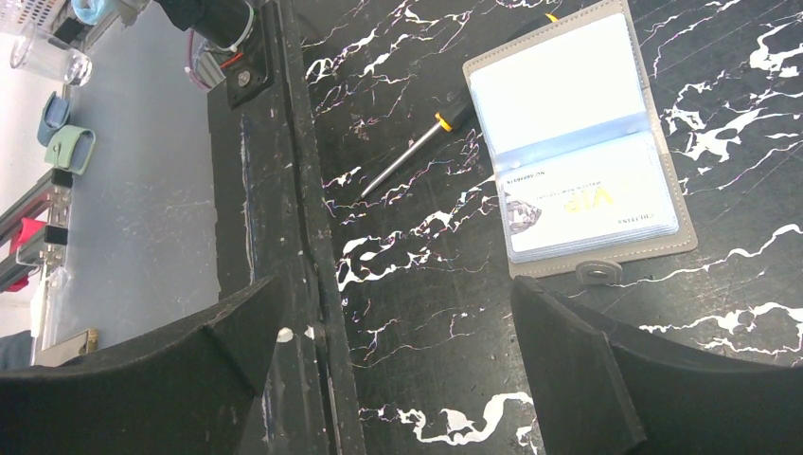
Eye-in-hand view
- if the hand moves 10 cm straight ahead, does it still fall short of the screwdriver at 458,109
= yes
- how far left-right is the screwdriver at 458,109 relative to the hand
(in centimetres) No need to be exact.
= right 5
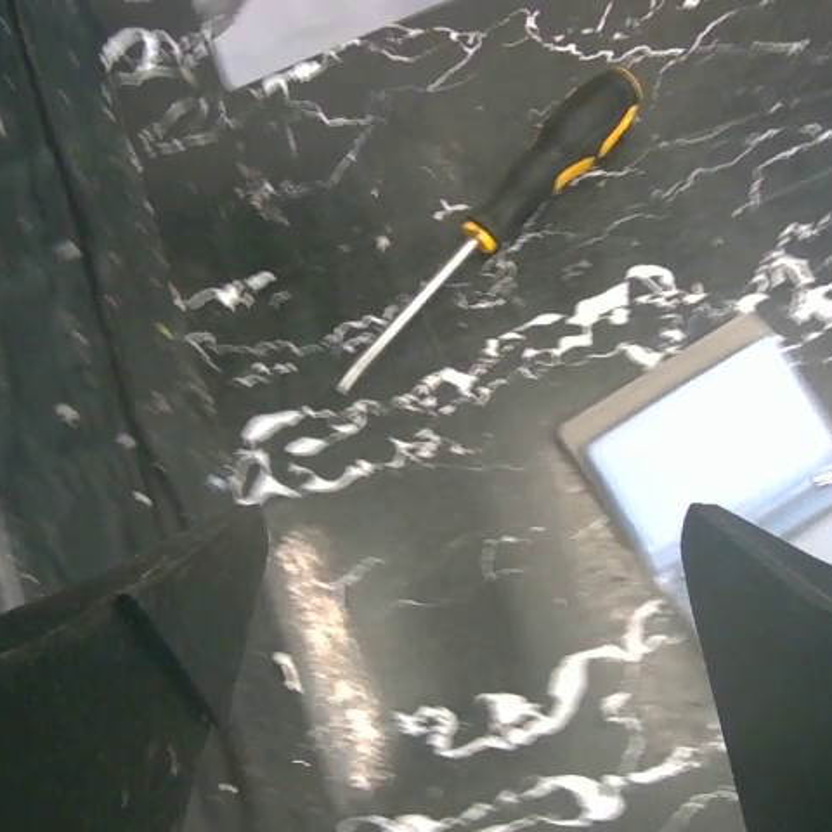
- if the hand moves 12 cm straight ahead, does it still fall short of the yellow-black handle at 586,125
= yes
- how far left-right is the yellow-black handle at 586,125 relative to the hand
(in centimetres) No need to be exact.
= right 5
